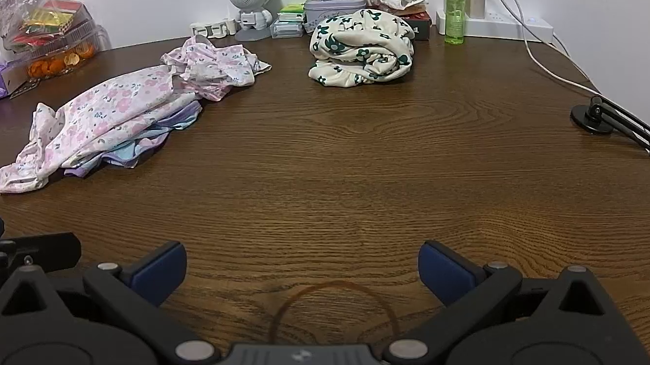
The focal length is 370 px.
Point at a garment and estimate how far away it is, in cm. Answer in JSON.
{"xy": [367, 46], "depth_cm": 41.6}
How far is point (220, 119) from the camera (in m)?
0.415
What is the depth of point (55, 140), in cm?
35.7
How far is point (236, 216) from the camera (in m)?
0.285
